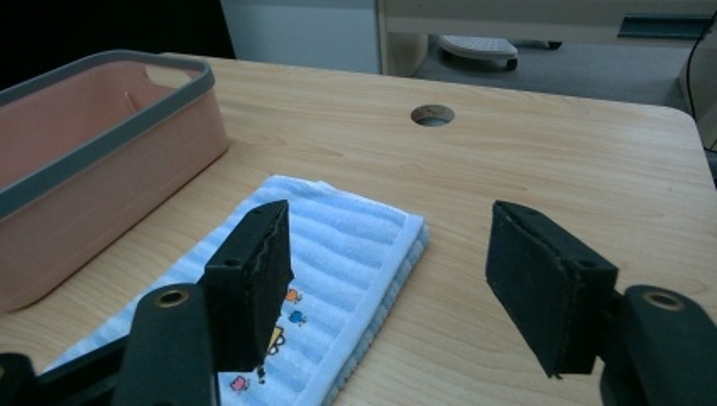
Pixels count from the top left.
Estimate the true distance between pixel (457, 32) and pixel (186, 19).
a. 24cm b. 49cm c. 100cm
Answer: c
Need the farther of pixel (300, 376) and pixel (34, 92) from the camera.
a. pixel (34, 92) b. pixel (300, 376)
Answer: a
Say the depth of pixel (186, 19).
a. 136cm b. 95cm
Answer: a
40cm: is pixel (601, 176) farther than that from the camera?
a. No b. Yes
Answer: a
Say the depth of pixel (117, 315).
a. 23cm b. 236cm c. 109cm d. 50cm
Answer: a
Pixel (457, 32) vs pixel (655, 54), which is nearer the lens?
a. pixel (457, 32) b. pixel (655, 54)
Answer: a
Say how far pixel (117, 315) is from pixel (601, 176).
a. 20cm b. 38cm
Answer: b
